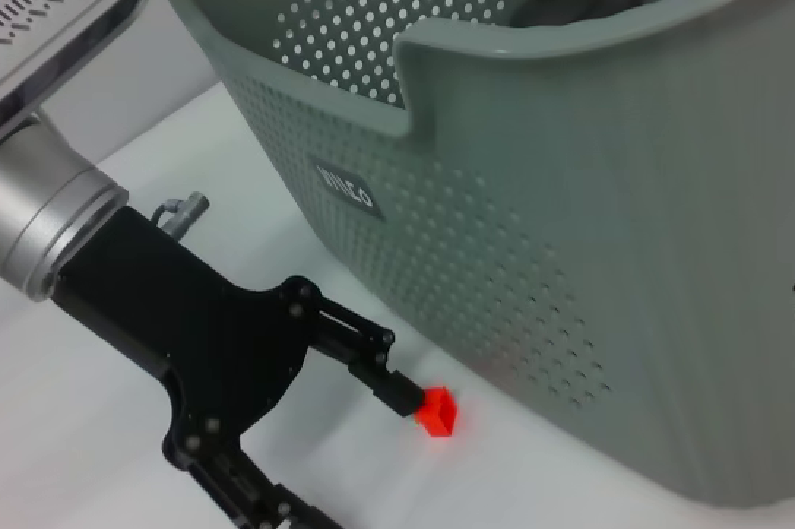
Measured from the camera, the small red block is 375 mm away.
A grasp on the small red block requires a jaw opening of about 19 mm.
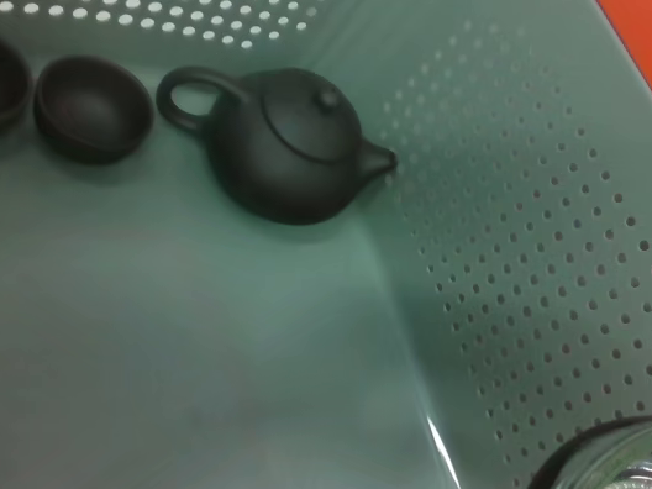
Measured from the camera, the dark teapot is 340 mm away.
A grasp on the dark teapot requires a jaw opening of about 84 mm.
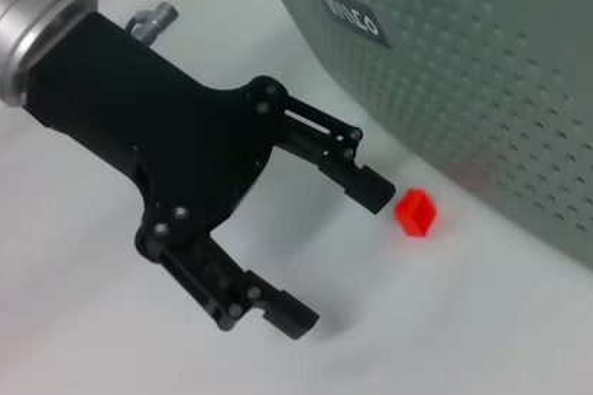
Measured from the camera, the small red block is 386 mm away.
